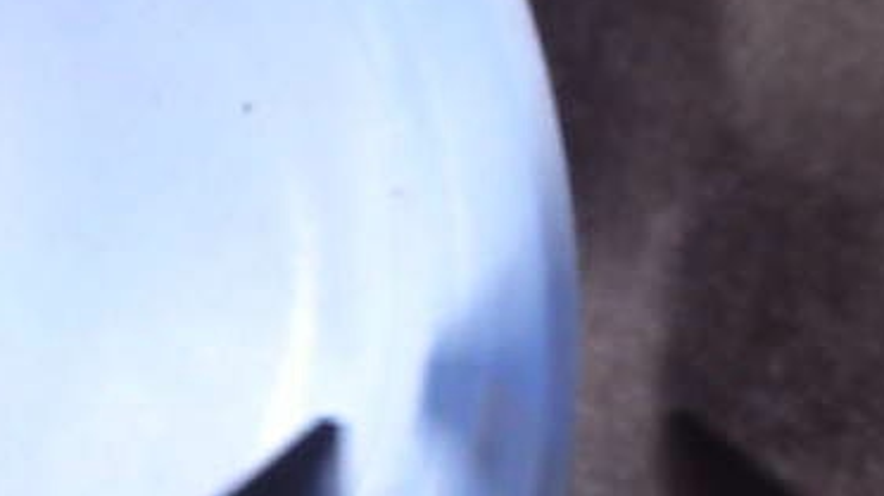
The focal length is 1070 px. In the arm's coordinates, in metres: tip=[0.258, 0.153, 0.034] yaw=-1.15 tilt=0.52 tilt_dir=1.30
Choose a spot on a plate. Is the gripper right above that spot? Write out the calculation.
Plate: pixel (143, 157)
Going straight down, the gripper lands at: (520, 439)
Gap right in the picture: about -0.053 m
Gap up in the picture: about 0.033 m
Picture right, in the arm's axes = (cos(yaw), sin(yaw)) = (cos(-1.15), sin(-1.15)) = (0.408, -0.913)
Picture up, in the arm's axes = (-sin(yaw), cos(yaw)) = (0.913, 0.408)
Move = gap right * picture right + gap up * picture up = -0.053 * (0.408, -0.913) + 0.033 * (0.913, 0.408) = (0.009, 0.062) m
Goal = tip + move = (0.258, 0.153) + (0.009, 0.062) = (0.267, 0.215) m
Distance to move = sqrt(0.009^2 + 0.062^2) = 0.063 m
Lined up (within 0.02 m)? 0.063 >= 0.02, so no
